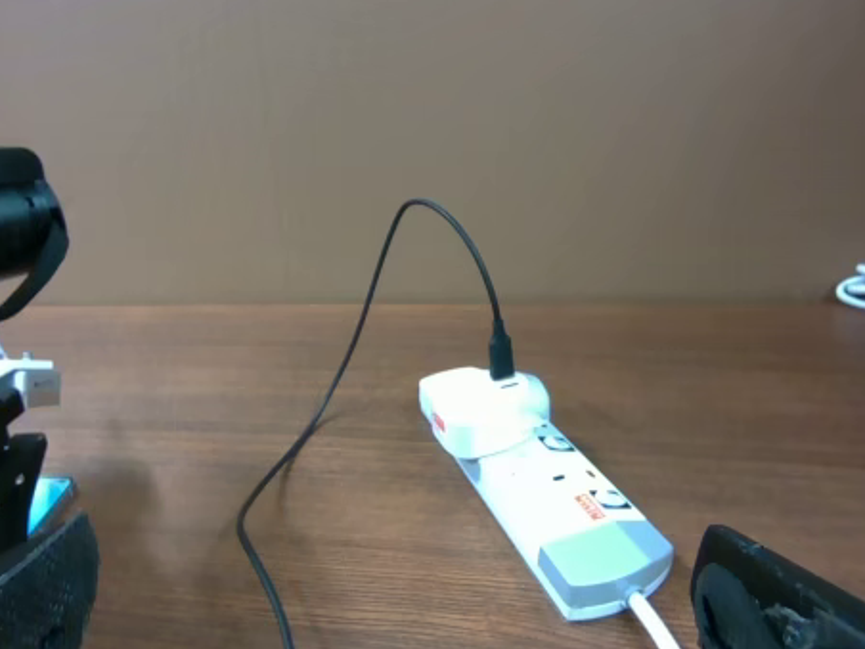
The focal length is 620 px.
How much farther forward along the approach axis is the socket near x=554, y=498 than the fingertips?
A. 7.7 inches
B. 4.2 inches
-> A
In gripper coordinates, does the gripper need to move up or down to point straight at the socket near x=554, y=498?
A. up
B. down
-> B
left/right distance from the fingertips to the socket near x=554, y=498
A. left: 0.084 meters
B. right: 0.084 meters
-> B
